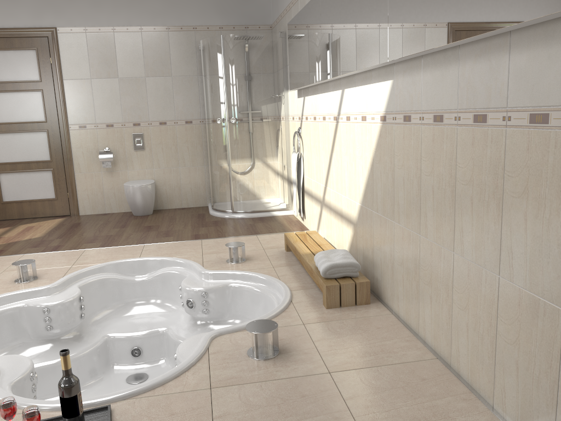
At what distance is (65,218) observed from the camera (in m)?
5.63

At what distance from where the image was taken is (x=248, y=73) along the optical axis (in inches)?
197

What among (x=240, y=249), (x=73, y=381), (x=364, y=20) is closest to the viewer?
(x=73, y=381)

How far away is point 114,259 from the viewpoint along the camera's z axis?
3901mm

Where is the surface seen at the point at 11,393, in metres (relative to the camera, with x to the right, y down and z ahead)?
(-1.16, 0.79, 2.10)

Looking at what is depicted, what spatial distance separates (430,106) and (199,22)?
428 cm

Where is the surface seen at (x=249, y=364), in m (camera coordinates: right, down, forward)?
(-0.14, 0.68, 2.15)

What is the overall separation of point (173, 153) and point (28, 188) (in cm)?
173

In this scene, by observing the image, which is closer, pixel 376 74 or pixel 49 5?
pixel 376 74

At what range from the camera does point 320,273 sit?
9.15 feet

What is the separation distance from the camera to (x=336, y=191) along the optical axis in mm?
3578

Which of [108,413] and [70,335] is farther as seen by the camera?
[70,335]

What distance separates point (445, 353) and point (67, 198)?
4949 mm

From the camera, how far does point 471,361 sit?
6.21 ft

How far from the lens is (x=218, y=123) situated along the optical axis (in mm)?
5181

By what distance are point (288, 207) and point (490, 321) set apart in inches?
145

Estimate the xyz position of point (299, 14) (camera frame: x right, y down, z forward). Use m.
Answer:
(0.15, -1.60, 3.98)

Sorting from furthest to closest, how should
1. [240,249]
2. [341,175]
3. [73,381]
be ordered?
[240,249], [341,175], [73,381]

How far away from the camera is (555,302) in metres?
1.41

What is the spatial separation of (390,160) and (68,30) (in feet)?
14.7

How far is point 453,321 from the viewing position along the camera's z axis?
2.01 m

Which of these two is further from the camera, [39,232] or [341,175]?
[39,232]

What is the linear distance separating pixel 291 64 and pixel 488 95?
2.98 m
